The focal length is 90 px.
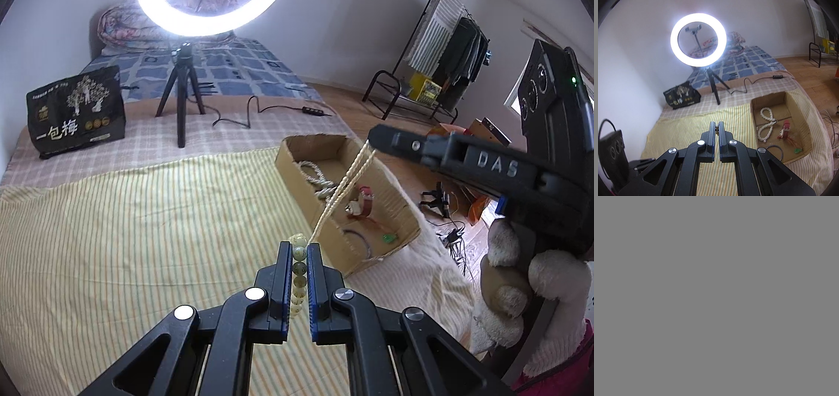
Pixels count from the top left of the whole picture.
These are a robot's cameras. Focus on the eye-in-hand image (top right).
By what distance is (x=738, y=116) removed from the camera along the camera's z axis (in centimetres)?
38.4

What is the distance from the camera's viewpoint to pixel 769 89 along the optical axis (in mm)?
427

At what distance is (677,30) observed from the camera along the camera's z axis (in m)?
0.290

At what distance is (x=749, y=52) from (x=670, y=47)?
974mm

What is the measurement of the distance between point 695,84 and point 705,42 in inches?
23.92

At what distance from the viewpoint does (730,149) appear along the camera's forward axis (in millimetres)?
74

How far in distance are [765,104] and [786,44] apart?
1.673 meters

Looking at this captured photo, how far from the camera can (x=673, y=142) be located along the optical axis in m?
0.398

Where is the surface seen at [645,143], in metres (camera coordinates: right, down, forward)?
(-0.485, 0.299, 0.445)

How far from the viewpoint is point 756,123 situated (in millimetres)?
318

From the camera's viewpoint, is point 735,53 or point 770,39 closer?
point 735,53

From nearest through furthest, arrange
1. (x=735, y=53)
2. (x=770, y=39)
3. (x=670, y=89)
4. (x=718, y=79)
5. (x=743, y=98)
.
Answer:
(x=743, y=98) → (x=718, y=79) → (x=670, y=89) → (x=735, y=53) → (x=770, y=39)

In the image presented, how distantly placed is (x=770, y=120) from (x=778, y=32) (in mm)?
1666

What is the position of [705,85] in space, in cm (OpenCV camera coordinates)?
(-9.2, -11.7, 73.5)

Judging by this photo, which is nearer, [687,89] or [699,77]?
[687,89]

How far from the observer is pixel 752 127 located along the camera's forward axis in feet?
1.048

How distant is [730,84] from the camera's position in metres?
0.596
